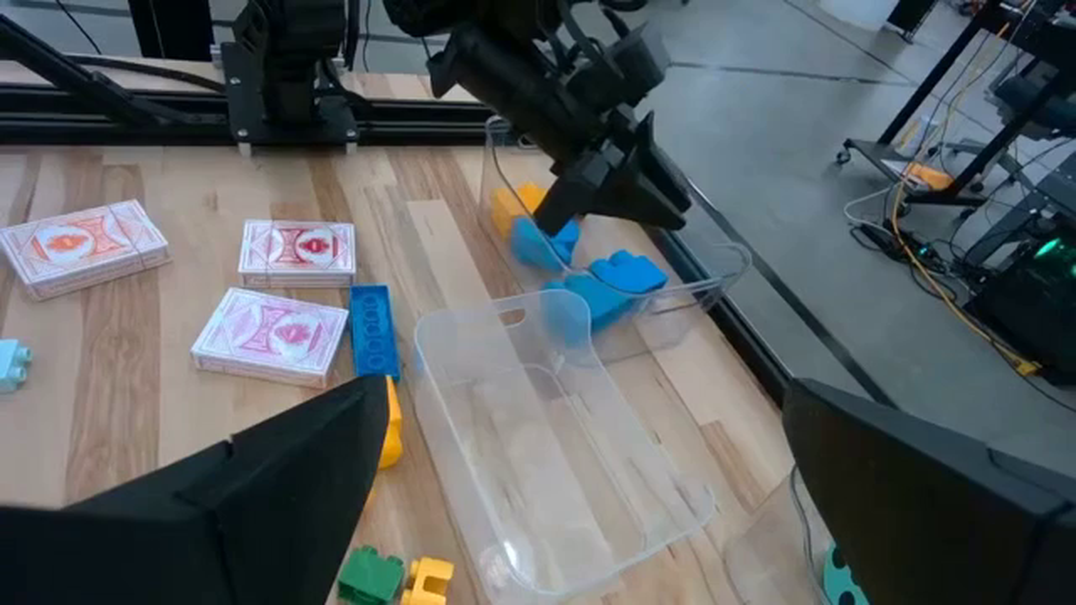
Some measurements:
With the gripper fingers opening to 2 inches, is the red-and-white card pack located at <271, 335> narrow enough to fit between them? (yes/no)
no
The spot occupied by the small blue toy located at <372, 310> is where the pink-backed card pack located at <296, 254> needs to end up; what move in the camera's left/right, up/down and forward/back directions gets it there? Report lengths in inches. Roughly is fine. Positive means left and up and forward.
-3, -2, -1
